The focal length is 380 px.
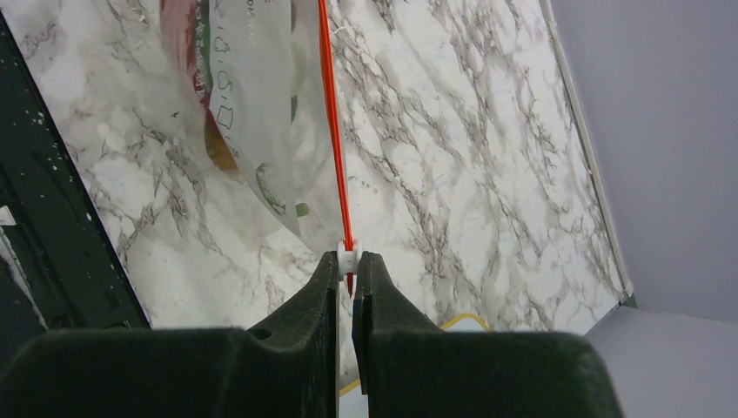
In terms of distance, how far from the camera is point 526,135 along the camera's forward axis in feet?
1.982

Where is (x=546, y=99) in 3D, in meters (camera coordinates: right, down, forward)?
(0.296, -0.189, 0.634)

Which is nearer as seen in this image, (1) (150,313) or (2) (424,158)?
(1) (150,313)

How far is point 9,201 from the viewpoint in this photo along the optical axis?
11.92 inches

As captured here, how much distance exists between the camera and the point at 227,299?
0.379 m

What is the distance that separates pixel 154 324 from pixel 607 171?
0.751 m

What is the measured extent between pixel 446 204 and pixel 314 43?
40.0 cm

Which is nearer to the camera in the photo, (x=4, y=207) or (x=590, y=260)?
(x=4, y=207)

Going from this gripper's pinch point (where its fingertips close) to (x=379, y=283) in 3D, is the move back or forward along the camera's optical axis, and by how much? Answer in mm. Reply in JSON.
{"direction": "back", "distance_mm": 44}

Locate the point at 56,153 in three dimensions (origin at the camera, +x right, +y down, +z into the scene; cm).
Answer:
(-27.1, -5.0, 32.0)

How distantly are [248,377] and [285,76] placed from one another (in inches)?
5.46

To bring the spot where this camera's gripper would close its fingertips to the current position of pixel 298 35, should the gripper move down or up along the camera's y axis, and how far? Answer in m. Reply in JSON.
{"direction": "up", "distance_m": 0.086}

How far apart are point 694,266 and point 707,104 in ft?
0.893

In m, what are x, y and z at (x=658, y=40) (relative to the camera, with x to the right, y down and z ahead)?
(0.429, -0.256, 0.558)

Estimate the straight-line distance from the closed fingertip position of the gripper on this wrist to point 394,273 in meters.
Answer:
0.331

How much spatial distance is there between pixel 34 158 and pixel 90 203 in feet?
0.175

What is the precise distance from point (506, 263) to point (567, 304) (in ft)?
0.536

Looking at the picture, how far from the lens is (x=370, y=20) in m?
0.475

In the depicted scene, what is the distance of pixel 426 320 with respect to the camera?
8.1 centimetres

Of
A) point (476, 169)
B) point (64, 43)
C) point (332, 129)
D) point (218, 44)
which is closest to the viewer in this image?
point (332, 129)

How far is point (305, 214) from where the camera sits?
0.542 feet

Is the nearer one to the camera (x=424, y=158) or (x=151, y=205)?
(x=151, y=205)

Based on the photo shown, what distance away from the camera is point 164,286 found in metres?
0.352

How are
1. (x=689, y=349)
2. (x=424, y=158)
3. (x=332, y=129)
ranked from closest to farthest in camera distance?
(x=332, y=129)
(x=424, y=158)
(x=689, y=349)

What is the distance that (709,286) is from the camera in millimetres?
629

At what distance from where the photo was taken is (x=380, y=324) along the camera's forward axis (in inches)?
3.06

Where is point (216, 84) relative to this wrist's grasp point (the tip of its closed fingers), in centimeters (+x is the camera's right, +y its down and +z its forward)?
(-6.6, -7.8, 2.6)
